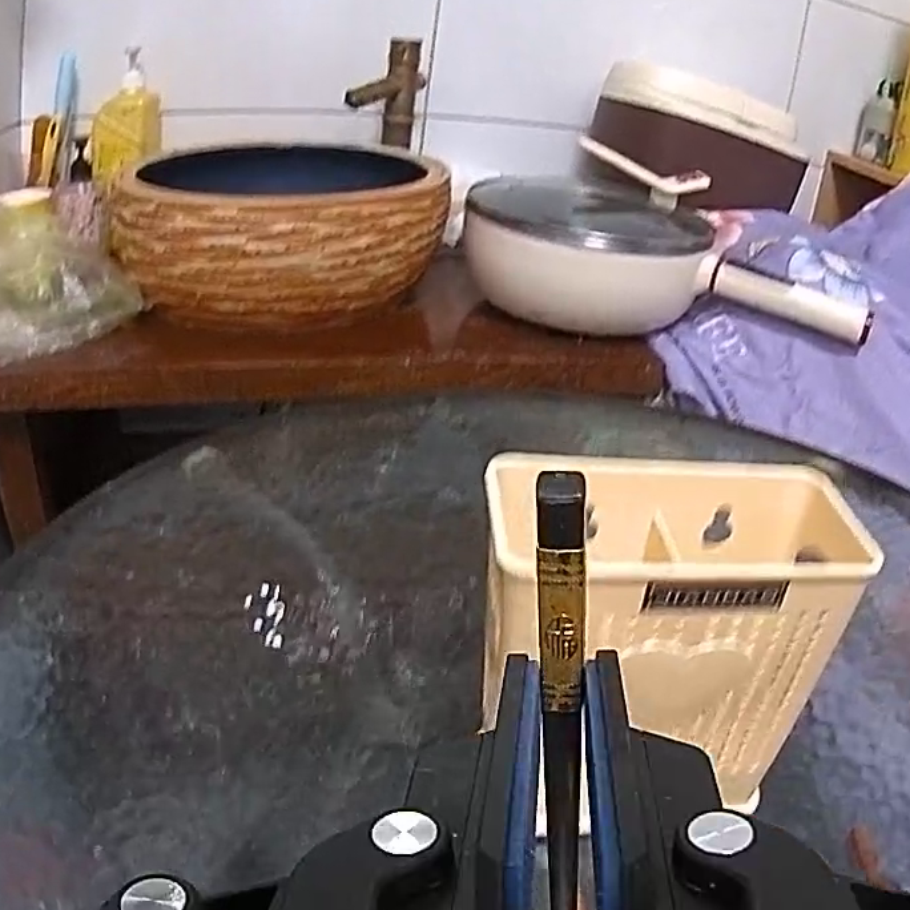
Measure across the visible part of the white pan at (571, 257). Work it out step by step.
True span: about 44.1 cm
Edges: (463, 231), (867, 328)
Span in the image = sqrt((867 - 463)^2 + (328 - 231)^2) = 415 px
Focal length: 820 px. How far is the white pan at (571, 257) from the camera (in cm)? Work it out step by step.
Depth = focal length * true span / span in the image = 820 * 44.1 / 415 = 87.1 cm
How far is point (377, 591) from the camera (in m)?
0.479
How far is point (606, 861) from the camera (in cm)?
7.7
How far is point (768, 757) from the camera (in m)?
0.346
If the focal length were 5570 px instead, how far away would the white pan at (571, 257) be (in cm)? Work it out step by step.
Depth = focal length * true span / span in the image = 5570 * 44.1 / 415 = 591.9 cm
